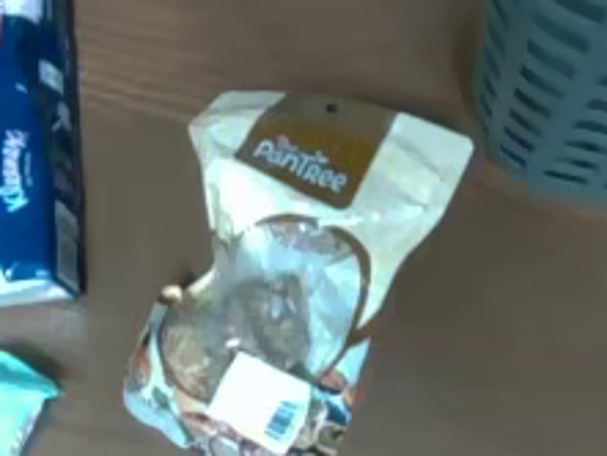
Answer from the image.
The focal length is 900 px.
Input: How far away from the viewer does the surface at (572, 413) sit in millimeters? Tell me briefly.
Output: 483 millimetres or so.
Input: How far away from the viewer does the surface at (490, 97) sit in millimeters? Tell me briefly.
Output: 457 millimetres or so.
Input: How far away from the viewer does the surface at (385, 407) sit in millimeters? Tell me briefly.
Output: 485 millimetres or so.
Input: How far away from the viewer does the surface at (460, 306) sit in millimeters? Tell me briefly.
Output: 503 millimetres or so.
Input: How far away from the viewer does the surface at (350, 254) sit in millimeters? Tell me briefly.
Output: 485 millimetres or so.
